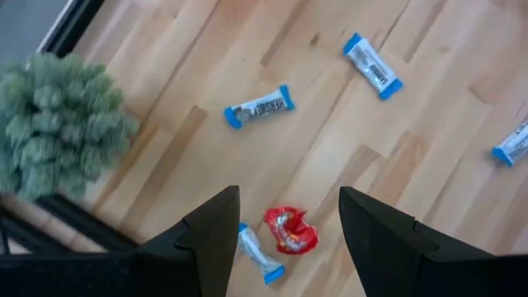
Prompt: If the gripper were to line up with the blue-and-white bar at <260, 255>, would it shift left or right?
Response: Left.

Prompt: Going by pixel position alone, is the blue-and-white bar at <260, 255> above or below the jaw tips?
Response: Below.

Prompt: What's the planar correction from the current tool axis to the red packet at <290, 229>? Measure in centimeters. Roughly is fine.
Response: 2 cm to the right and 16 cm down.

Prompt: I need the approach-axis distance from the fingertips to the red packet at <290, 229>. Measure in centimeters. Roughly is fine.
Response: 20 cm.

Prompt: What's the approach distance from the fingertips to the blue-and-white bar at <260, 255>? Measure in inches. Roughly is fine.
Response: 7 in.

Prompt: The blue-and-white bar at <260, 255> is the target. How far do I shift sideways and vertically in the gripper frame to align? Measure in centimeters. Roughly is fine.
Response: 2 cm to the left and 19 cm down.

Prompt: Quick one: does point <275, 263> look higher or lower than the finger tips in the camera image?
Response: Lower.

